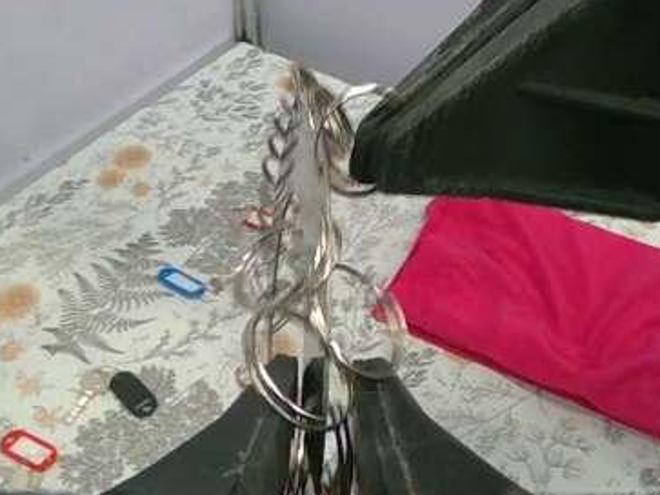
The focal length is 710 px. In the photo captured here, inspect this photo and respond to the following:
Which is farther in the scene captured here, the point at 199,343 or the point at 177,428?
the point at 199,343

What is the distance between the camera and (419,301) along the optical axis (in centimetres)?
62.0

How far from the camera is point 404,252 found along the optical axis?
68.2cm

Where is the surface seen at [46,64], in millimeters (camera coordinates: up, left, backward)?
(189, 294, -741)

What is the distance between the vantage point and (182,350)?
0.596 meters

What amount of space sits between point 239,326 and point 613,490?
0.328 metres

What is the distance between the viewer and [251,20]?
969 millimetres

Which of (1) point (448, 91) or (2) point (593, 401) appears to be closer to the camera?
(1) point (448, 91)

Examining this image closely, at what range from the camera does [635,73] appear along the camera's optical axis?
0.518ft

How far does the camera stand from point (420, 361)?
594 millimetres

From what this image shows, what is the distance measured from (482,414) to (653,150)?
0.428 metres

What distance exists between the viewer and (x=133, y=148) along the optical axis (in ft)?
2.577

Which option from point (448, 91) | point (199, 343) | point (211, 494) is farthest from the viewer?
point (199, 343)

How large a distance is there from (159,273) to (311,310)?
54.3 cm

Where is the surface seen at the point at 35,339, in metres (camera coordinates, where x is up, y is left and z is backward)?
(-0.079, 0.251, -0.600)

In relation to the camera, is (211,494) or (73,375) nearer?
(211,494)

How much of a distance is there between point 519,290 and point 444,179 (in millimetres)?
508

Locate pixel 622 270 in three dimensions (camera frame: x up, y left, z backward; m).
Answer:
(-0.021, -0.273, -0.655)

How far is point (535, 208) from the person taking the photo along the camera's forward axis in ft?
2.290

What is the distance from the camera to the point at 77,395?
563 mm

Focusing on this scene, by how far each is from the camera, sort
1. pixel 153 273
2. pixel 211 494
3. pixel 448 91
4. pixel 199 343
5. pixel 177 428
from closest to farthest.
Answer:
pixel 211 494 → pixel 448 91 → pixel 177 428 → pixel 199 343 → pixel 153 273

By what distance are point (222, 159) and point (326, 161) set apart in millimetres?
645

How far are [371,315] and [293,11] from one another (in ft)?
1.592
